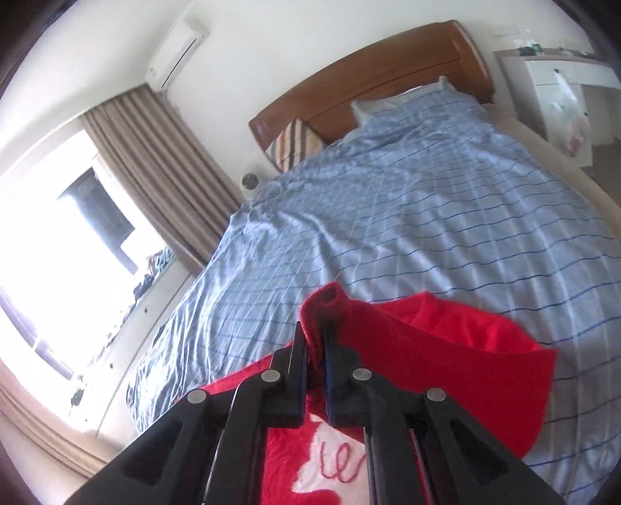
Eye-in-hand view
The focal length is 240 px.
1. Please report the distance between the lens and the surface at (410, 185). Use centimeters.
62.8 cm
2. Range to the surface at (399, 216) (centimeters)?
55.2 cm
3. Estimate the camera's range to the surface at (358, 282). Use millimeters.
466 mm
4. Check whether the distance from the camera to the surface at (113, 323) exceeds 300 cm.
No
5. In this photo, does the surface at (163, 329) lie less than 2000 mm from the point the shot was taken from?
Yes
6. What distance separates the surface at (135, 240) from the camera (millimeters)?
2316 mm
